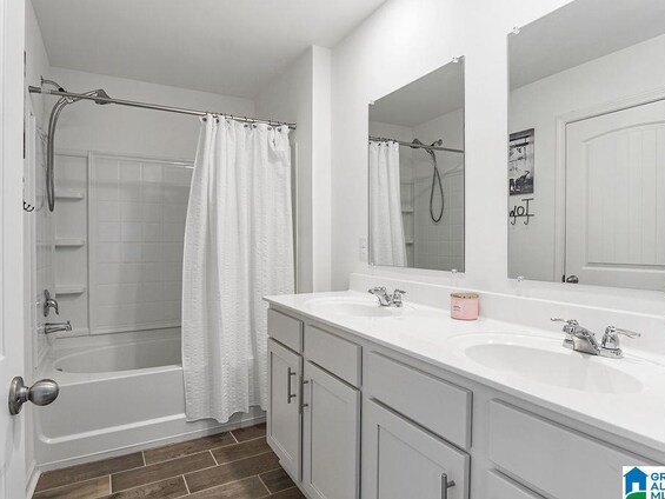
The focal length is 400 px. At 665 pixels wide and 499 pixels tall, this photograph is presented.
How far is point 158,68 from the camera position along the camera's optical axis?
296cm

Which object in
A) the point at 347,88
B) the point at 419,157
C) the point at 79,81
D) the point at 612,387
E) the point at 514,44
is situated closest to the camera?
the point at 612,387

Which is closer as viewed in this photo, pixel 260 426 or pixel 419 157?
pixel 419 157

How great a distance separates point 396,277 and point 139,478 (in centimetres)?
169

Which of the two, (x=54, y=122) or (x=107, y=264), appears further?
(x=107, y=264)

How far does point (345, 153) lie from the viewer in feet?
8.18

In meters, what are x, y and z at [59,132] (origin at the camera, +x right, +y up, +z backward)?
(-2.02, 0.87, -2.95)

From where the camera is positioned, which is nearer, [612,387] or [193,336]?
[612,387]

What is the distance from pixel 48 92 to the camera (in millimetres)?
2179

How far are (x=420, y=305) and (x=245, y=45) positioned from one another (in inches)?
78.9

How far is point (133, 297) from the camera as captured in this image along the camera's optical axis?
323 cm

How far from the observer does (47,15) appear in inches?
89.0

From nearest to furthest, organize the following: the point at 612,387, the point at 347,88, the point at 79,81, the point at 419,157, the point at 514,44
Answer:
the point at 612,387 < the point at 514,44 < the point at 419,157 < the point at 347,88 < the point at 79,81

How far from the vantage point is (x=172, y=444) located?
7.89ft

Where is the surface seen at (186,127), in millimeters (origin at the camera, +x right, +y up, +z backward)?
(-1253, 1047, -3420)

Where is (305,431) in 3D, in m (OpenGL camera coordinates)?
(-0.12, -0.79, -1.72)

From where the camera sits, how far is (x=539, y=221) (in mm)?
1400

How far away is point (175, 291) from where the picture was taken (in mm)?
3403

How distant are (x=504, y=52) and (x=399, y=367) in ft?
4.06

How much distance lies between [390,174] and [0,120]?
1730 millimetres

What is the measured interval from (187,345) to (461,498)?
6.47 feet

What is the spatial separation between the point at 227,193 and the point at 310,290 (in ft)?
2.71

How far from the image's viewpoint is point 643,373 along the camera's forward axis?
0.94m
